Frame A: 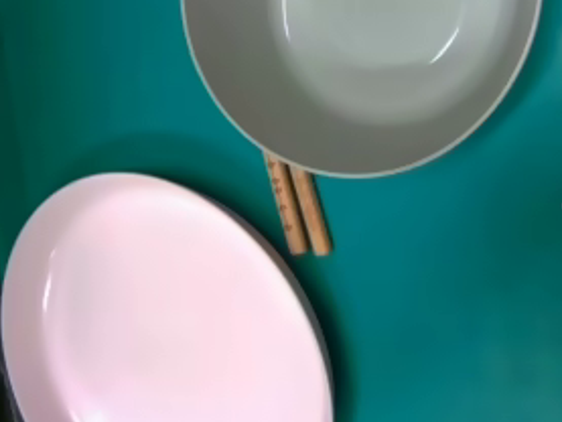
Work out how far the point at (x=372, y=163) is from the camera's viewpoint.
The depth is 8.5 inches.

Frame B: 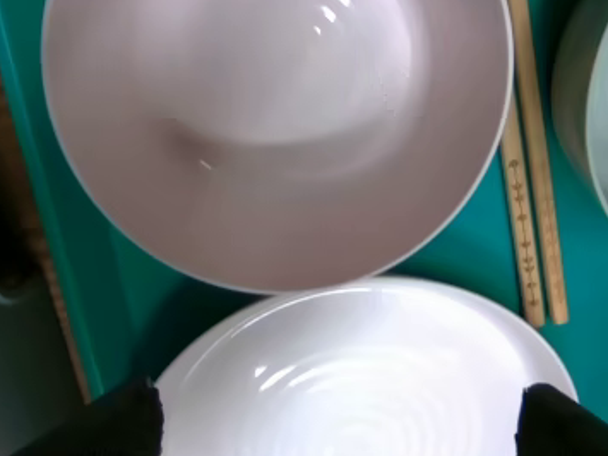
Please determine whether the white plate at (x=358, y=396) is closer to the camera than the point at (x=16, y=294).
Nope.

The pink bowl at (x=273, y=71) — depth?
About 7.2 inches from the camera.

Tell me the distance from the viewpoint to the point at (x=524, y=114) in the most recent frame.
7.4 inches from the camera.

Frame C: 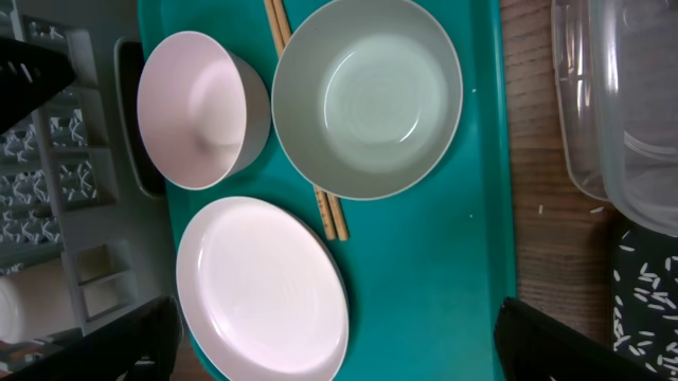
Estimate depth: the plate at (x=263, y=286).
Roughly 12.5 inches.

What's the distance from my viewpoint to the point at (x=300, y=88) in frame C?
9.3 inches from the camera.

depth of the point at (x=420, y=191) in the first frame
The camera is 9.8 inches from the point at (x=420, y=191) in the first frame.

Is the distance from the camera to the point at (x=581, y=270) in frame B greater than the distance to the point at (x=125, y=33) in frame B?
Yep.

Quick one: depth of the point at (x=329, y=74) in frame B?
Roughly 7.2 inches.

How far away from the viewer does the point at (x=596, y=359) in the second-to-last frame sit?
Depth: 9.3 inches.

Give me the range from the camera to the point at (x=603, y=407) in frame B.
Roughly 9.7 inches from the viewpoint.

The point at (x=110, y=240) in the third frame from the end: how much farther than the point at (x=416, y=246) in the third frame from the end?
Estimated 2.9 inches.

